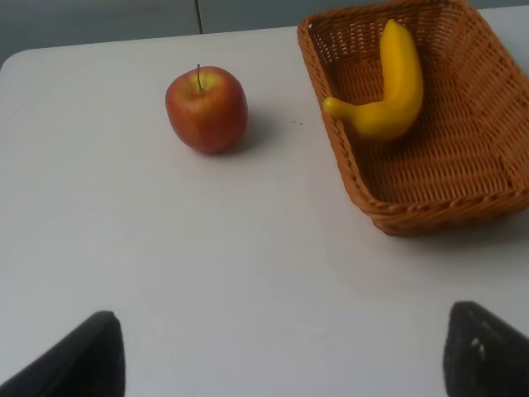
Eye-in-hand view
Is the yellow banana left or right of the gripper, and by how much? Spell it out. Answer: right: twelve centimetres
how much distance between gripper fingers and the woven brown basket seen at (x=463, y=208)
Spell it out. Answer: twenty-nine centimetres
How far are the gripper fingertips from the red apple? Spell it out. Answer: thirty-six centimetres
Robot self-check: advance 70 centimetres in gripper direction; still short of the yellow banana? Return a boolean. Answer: false
